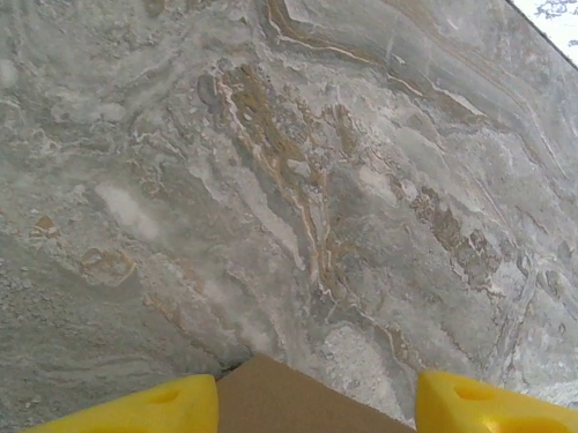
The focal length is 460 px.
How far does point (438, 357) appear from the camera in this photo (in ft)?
1.087

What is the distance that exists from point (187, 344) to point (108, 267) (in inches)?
2.13

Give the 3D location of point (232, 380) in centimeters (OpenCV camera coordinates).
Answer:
(-2.7, 7.9, 21.6)

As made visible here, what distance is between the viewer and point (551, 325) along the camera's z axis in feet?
1.411

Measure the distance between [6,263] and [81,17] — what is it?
10.6 centimetres

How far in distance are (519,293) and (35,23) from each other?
0.401m

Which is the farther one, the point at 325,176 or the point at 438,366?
the point at 438,366

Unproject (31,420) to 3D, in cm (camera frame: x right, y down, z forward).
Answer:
(-10.4, 8.3, 18.4)

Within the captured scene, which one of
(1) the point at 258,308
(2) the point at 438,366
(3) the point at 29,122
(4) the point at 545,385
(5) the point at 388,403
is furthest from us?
(4) the point at 545,385

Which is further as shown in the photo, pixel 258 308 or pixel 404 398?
pixel 404 398

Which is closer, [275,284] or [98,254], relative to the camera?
[98,254]

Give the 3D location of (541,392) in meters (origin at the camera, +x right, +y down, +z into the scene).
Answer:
(0.243, 0.169, 0.420)

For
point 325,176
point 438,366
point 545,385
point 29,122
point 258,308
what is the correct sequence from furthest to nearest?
point 545,385
point 438,366
point 325,176
point 258,308
point 29,122

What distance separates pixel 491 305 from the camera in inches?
14.59

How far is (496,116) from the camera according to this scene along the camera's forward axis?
37.4 cm

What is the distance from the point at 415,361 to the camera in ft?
1.036

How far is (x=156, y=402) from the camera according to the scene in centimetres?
7.7

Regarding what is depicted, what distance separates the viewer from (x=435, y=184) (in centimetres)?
32.8

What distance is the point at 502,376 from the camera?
0.380 meters

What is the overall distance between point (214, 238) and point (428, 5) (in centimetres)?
23.3

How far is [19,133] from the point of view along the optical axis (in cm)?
18.3

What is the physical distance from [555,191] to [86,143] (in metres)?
0.421

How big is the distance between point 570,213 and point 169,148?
419 mm
